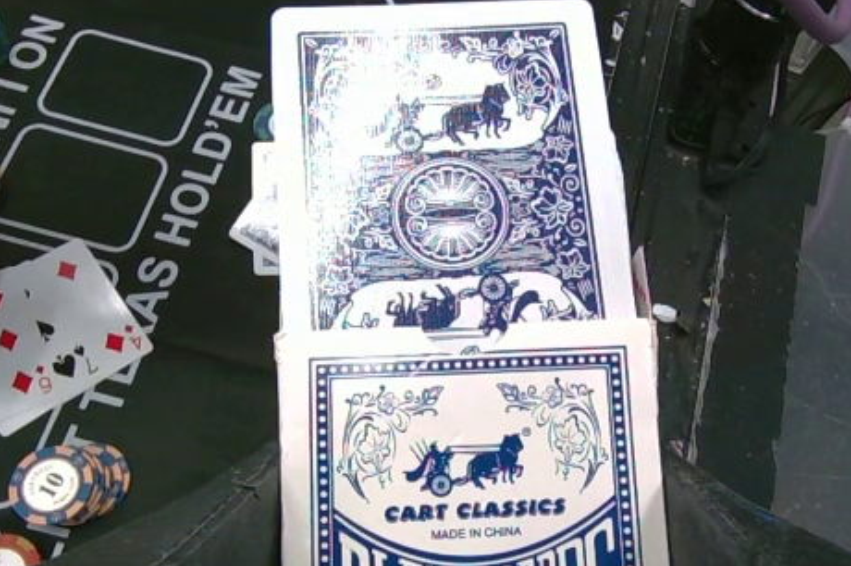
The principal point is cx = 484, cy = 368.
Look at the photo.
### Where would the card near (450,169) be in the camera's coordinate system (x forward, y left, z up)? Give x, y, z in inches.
(5.4, 0.2, 1.5)

